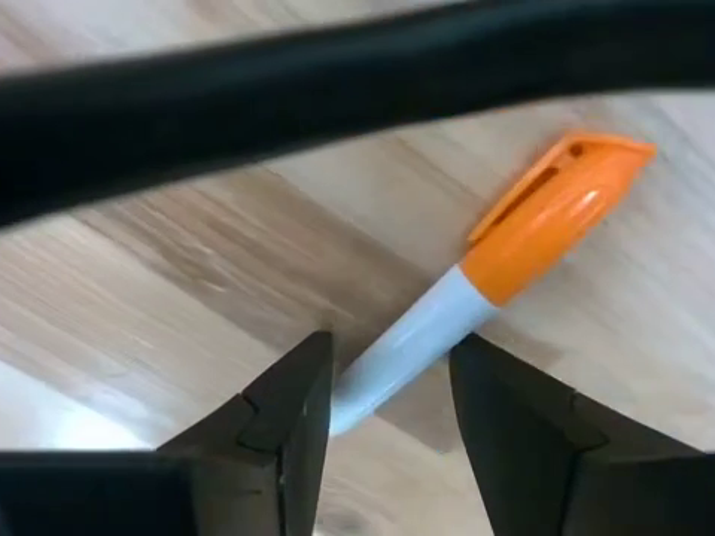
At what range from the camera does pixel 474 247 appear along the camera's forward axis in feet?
0.28

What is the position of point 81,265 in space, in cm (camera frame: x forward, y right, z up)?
(9.6, -5.6, 0.0)

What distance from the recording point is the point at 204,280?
9.5cm

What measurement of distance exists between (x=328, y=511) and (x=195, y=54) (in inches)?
4.13

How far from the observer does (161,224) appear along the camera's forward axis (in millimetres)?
91

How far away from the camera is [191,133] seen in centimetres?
8.3

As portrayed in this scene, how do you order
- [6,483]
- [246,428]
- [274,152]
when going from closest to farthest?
[6,483] < [246,428] < [274,152]

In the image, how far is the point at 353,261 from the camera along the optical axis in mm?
91

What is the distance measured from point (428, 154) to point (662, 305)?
54 mm

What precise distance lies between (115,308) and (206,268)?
0.075 ft

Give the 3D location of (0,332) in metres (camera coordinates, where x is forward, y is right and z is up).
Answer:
(0.103, -0.078, -0.014)

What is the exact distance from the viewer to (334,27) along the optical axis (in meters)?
0.08

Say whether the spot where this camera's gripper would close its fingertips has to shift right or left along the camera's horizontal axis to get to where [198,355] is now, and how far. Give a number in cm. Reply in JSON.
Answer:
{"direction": "left", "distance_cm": 4.2}

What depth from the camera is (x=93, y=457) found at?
0.04 m

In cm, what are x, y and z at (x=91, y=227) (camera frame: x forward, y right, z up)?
(9.2, -5.1, 0.8)

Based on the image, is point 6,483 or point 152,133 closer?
point 6,483

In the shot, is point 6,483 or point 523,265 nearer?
point 6,483

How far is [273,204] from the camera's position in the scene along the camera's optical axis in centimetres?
8.8

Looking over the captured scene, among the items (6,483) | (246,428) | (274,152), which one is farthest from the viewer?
(274,152)

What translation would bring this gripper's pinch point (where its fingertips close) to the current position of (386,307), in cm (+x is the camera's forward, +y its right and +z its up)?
(-1.5, -0.3, 1.2)

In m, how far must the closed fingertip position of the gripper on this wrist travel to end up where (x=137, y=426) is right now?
0.06

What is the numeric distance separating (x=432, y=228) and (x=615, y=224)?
0.03 m

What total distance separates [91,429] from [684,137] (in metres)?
0.14

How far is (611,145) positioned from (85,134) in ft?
0.28

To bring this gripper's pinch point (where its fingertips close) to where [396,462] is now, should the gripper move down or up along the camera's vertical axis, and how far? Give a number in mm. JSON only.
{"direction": "down", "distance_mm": 24}

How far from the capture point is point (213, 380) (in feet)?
0.34

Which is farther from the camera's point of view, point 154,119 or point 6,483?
point 154,119
